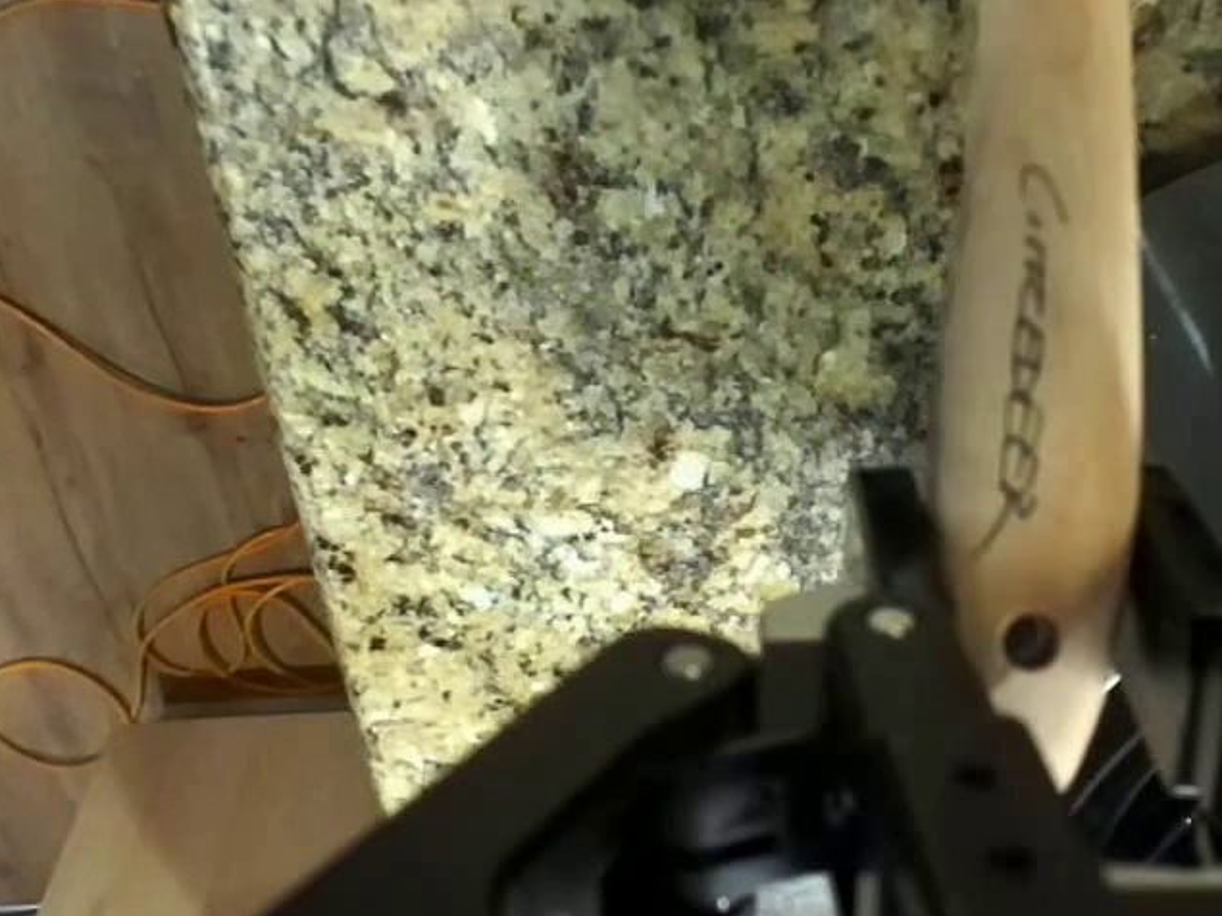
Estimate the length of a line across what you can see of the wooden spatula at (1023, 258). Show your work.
Actual size ≈ 2.1 cm
Endpoints: (953, 255), (1139, 265)
Apparent size = sqrt((1139 - 953)^2 + (265 - 255)^2) = 186 px
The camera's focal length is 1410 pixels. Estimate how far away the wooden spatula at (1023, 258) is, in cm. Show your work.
Depth = focal length * actual size / apparent size = 1410 * 2.1 / 186 = 15.9 cm
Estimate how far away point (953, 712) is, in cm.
10.7
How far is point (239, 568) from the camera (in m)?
1.639
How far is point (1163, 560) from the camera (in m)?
0.146
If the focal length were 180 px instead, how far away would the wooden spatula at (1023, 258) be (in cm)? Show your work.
Depth = focal length * actual size / apparent size = 180 * 2.1 / 186 = 2.0 cm
